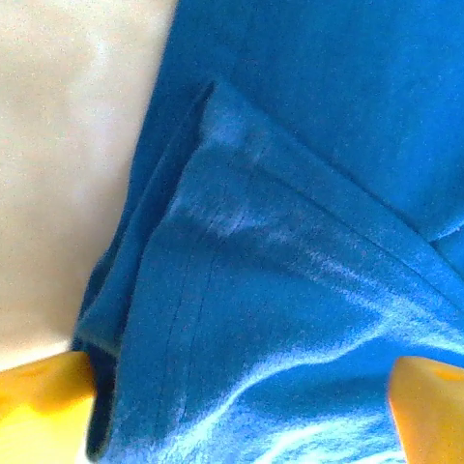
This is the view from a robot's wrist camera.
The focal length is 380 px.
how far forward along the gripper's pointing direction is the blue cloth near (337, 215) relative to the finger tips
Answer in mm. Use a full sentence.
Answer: The forward distance from the fingertips along the gripper's pointing direction to the blue cloth near (337, 215) is 33 millimeters.
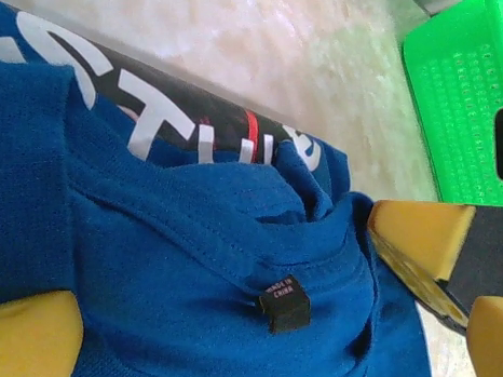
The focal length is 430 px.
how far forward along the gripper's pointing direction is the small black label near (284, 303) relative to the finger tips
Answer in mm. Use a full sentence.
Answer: The forward distance from the fingertips along the gripper's pointing direction to the small black label near (284, 303) is 23 millimeters.
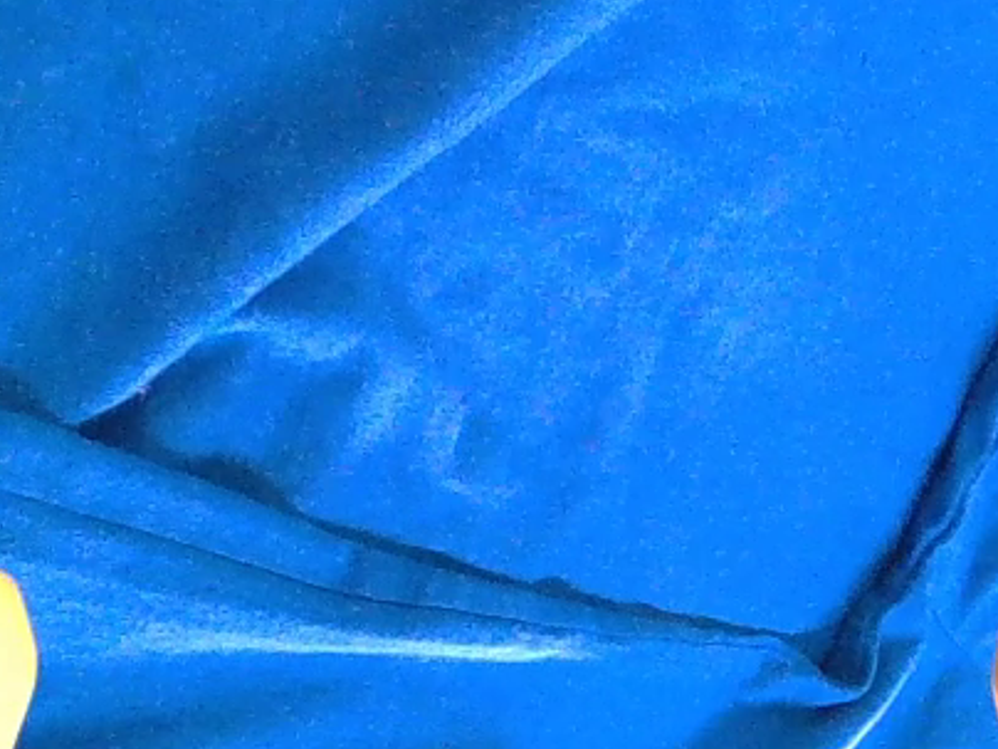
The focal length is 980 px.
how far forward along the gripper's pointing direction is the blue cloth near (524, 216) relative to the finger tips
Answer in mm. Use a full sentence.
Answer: The forward distance from the fingertips along the gripper's pointing direction to the blue cloth near (524, 216) is 126 millimeters.
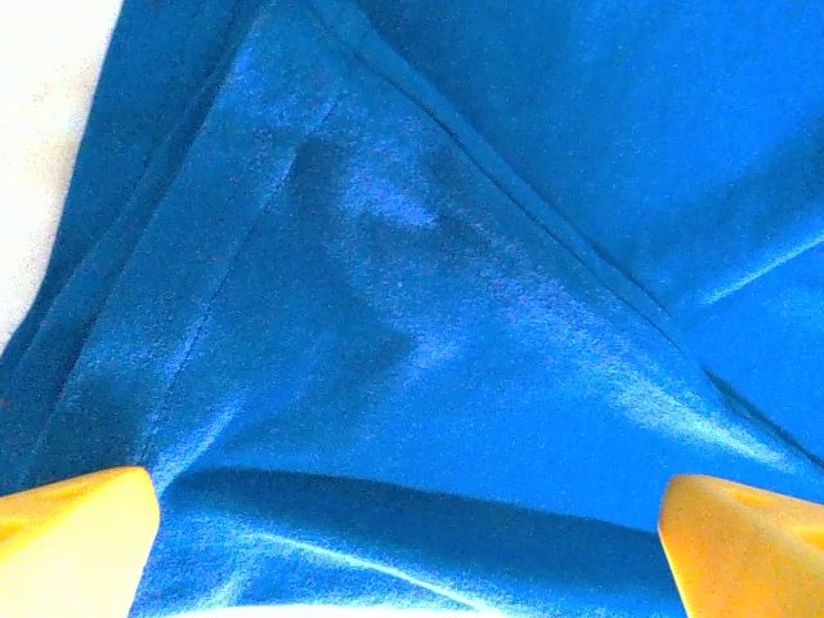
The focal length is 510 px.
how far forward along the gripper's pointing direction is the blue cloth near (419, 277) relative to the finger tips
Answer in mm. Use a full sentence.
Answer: The forward distance from the fingertips along the gripper's pointing direction to the blue cloth near (419, 277) is 49 millimeters.
